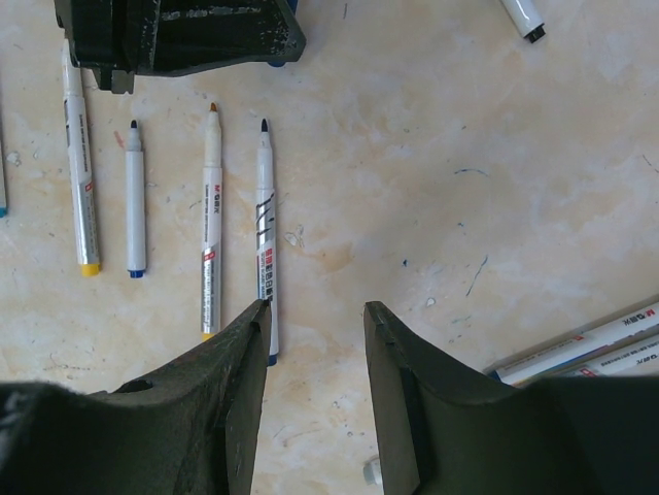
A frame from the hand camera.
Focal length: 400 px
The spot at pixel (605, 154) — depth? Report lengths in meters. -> 0.200
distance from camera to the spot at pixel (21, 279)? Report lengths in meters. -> 0.248
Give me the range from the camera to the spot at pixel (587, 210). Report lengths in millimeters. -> 206
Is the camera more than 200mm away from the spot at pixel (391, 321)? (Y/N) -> N
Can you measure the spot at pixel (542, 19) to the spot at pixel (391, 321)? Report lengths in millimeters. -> 171
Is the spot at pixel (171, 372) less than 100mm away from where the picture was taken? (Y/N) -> Y
